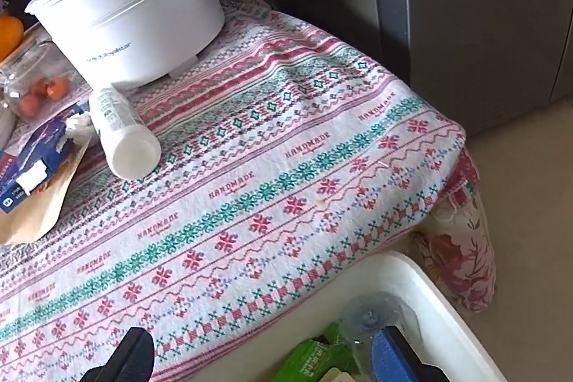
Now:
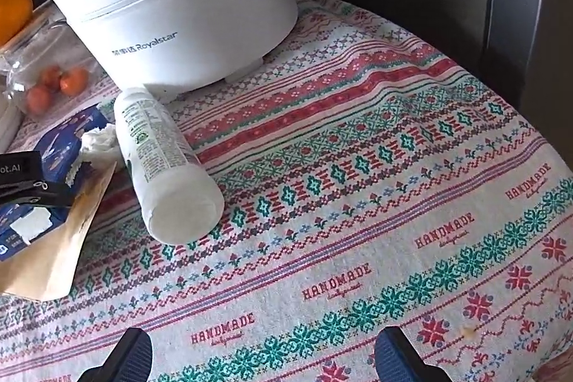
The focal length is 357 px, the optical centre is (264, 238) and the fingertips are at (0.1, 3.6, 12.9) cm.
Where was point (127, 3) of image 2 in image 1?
[96, 24]
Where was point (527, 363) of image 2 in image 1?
[367, 217]
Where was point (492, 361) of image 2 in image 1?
[335, 216]
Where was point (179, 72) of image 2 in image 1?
[135, 72]
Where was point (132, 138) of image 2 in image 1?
[101, 115]
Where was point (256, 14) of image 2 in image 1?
[188, 24]
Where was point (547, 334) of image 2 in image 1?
[382, 196]
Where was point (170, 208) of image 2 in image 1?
[124, 153]
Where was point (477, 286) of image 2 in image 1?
[328, 175]
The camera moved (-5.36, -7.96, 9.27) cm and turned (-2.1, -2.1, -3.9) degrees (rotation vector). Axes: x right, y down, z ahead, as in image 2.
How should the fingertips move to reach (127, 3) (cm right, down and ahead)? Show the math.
Same point in image 1: (96, 24)
Lens distortion: too large to triangulate
Estimated depth ≈ 21.1 cm
Right of the camera ≈ -10.3 cm
Down from the camera ≈ -17.7 cm
From the fingertips = (right, down, depth) - fingertips = (-10.3, -17.7, 21.1) - (0.1, 3.6, 12.9) = (-10.4, -21.3, 8.2) cm
Would closing now pinch that exact spot? no
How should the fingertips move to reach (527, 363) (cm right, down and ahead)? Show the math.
Same point in image 1: (367, 217)
Lens distortion: too large to triangulate
Estimated depth ≈ 13.4 cm
Right of the camera ≈ 13.1 cm
Down from the camera ≈ 6.2 cm
From the fingertips = (right, down, depth) - fingertips = (13.1, 6.2, 13.4) - (0.1, 3.6, 12.9) = (13.0, 2.6, 0.5) cm
Would closing now pinch that exact spot? no
